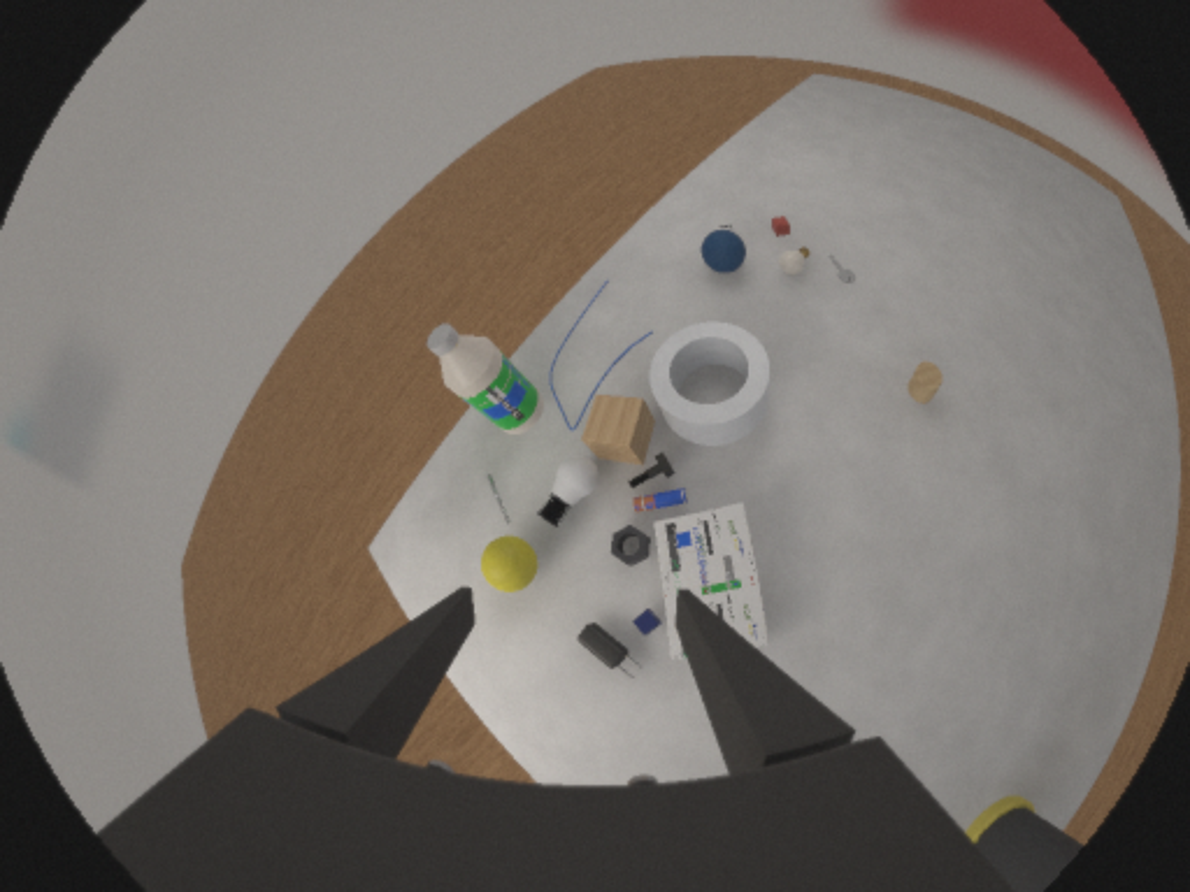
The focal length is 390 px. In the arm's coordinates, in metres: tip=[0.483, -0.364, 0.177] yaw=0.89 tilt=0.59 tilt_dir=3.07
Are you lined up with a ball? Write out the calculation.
Ball: at (510, 563)
Going straight down, the gripper lands at: (665, 610)
Gap right in the picture ≈ -0.137 m
Gap up in the picture ≈ 0.044 m
Picture right, in the arm's axes = (cos(yaw), sin(yaw)) = (cos(0.89), sin(0.89)) = (0.629, 0.777)
Picture up, in the arm's axes = (-sin(yaw), cos(yaw)) = (-0.777, 0.629)
Move = gap right * picture right + gap up * picture up = -0.137 * (0.629, 0.777) + 0.044 * (-0.777, 0.629) = (-0.120, -0.079) m
Goal = tip + move = (0.483, -0.364) + (-0.120, -0.079) = (0.363, -0.443) m
Distance to move = sqrt((-0.120)^2 + (-0.079)^2) = 0.144 m
Lined up (within 0.02 m)? 0.144 >= 0.02, so no
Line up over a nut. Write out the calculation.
Nut: at (621, 540)
Going straight down, the gripper lands at: (665, 610)
Gap right in the picture ≈ -0.043 m
Gap up in the picture ≈ 0.068 m
Picture right, in the arm's axes = (cos(yaw), sin(yaw)) = (cos(0.89), sin(0.89)) = (0.629, 0.777)
Picture up, in the arm's axes = (-sin(yaw), cos(yaw)) = (-0.777, 0.629)
Move = gap right * picture right + gap up * picture up = -0.043 * (0.629, 0.777) + 0.068 * (-0.777, 0.629) = (-0.080, 0.009) m
Goal = tip + move = (0.483, -0.364) + (-0.080, 0.009) = (0.403, -0.355) m
Distance to move = sqrt((-0.080)^2 + 0.009^2) = 0.081 m
Lined up before the move (within 0.02 m)? 0.081 >= 0.02, so no
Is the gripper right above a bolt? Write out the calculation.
Bolt: at (654, 472)
Going straight down, the gripper lands at: (665, 610)
Gap right in the picture ≈ -0.008 m
Gap up in the picture ≈ 0.127 m
Picture right, in the arm's axes = (cos(yaw), sin(yaw)) = (cos(0.89), sin(0.89)) = (0.629, 0.777)
Picture up, in the arm's axes = (-sin(yaw), cos(yaw)) = (-0.777, 0.629)
Move = gap right * picture right + gap up * picture up = -0.008 * (0.629, 0.777) + 0.127 * (-0.777, 0.629) = (-0.104, 0.074) m
Goal = tip + move = (0.483, -0.364) + (-0.104, 0.074) = (0.379, -0.290) m
Distance to move = sqrt((-0.104)^2 + 0.074^2) = 0.128 m
Lined up (within 0.02 m)? 0.128 >= 0.02, so no
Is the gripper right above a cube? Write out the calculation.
Cube: at (647, 621)
Going straight down, the gripper lands at: (665, 610)
Gap right in the picture ≈ -0.019 m
Gap up in the picture ≈ -0.009 m
Picture right, in the arm's axes = (cos(yaw), sin(yaw)) = (cos(0.89), sin(0.89)) = (0.629, 0.777)
Picture up, in the arm's axes = (-sin(yaw), cos(yaw)) = (-0.777, 0.629)
Move = gap right * picture right + gap up * picture up = -0.019 * (0.629, 0.777) + (-0.009) * (-0.777, 0.629) = (-0.005, -0.020) m
Goal = tip + move = (0.483, -0.364) + (-0.005, -0.020) = (0.478, -0.384) m
Distance to move = sqrt((-0.005)^2 + (-0.020)^2) = 0.021 m
Lined up (within 0.02 m)? 0.021 >= 0.02, so no
